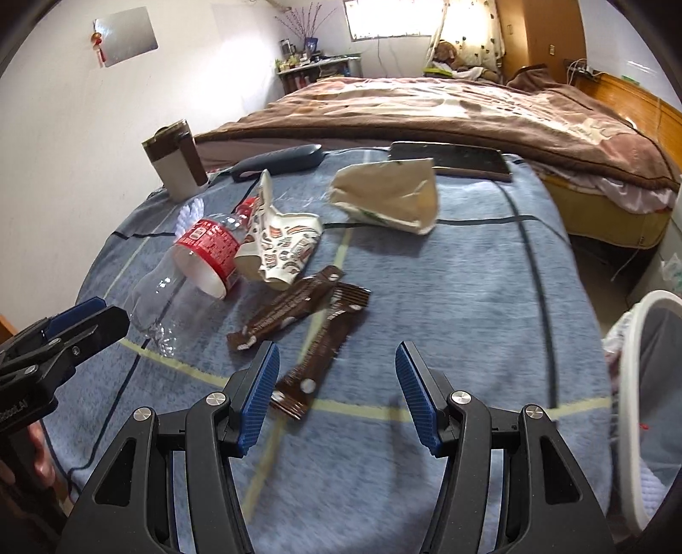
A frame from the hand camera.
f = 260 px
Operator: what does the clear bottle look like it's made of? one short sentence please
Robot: it looks like it's made of clear plastic.
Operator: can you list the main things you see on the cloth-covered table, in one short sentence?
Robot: there's a clear bottle with a red label, two brown wrappers, two crumpled paper items, a brown and white cup, a dark case and a flat dark device.
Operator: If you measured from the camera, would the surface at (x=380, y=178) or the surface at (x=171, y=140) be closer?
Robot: the surface at (x=380, y=178)
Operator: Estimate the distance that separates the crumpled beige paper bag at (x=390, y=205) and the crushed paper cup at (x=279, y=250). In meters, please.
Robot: 0.097 meters
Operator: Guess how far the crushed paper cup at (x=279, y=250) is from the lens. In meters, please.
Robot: 0.198 meters
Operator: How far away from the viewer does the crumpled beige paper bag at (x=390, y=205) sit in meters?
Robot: 0.208 meters
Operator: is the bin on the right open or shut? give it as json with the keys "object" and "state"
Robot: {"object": "bin", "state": "open"}
